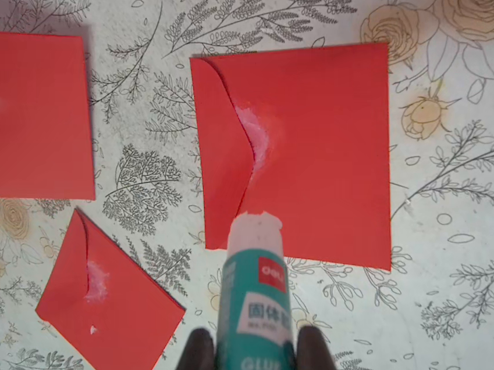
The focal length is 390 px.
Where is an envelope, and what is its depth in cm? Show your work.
Pixel: (292, 110)
Opposite edges: (288, 50), (297, 257)
Size in pixels = sqrt((297 - 288)^2 + (257 - 50)^2) = 207 px
True size ≈ 10.7 cm
Distance from the camera = focal length * true size / size in pixels = 390 * 10.7 / 207 = 20.2 cm
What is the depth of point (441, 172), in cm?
18.6
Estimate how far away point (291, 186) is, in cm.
21.4
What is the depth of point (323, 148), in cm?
20.4
